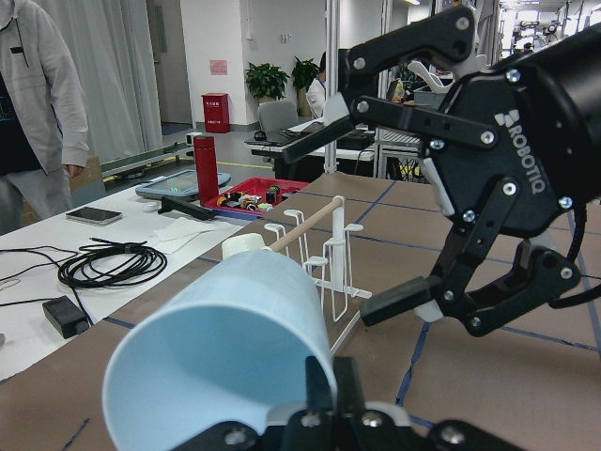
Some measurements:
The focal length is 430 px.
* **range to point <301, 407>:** 129 millimeters
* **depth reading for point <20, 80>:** 1576 millimeters
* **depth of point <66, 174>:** 1833 millimeters
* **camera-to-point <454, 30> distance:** 194 millimeters
